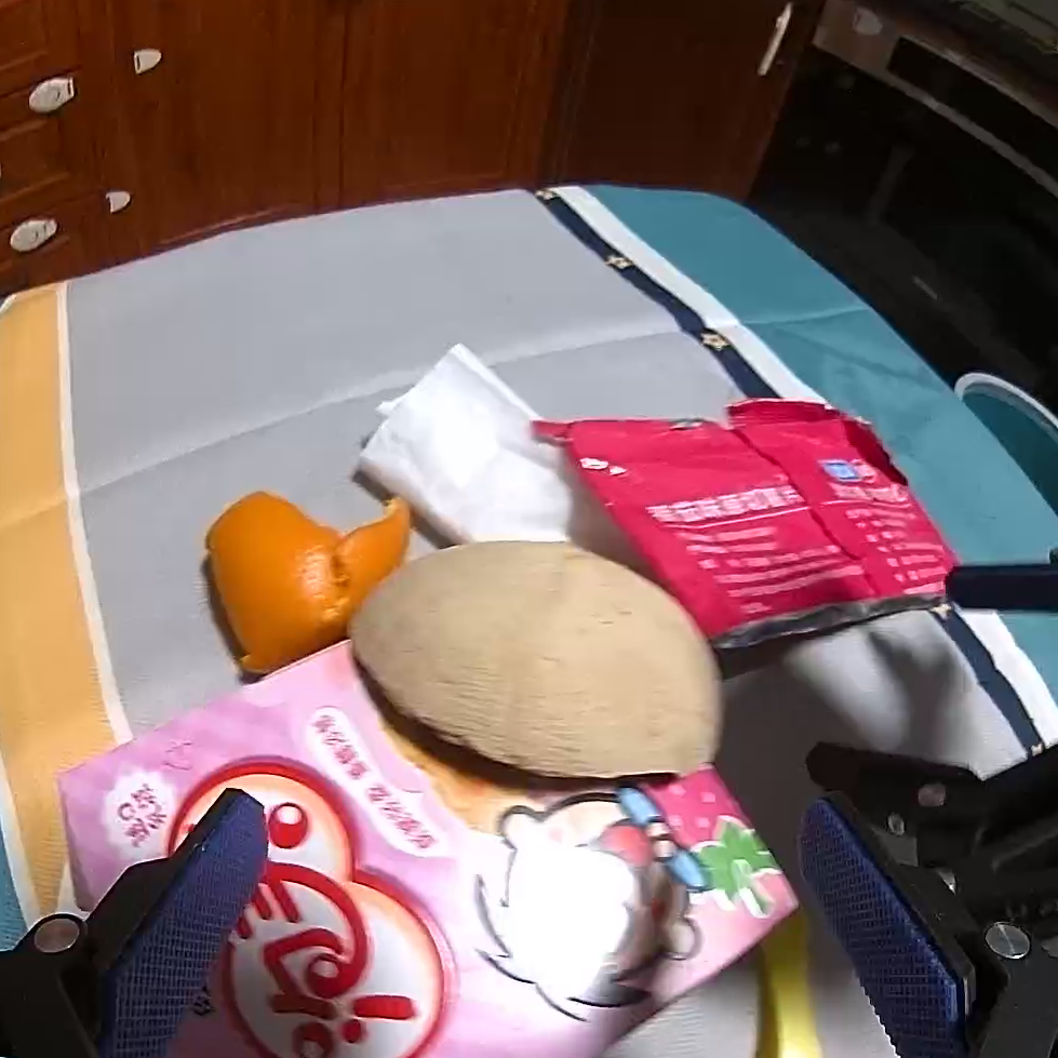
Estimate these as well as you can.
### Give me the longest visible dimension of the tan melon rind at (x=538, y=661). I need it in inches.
3.3 in

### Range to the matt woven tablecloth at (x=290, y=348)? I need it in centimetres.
27.0 cm

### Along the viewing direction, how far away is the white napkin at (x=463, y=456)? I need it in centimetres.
22.3 cm

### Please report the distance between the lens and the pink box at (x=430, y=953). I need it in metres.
0.121 m

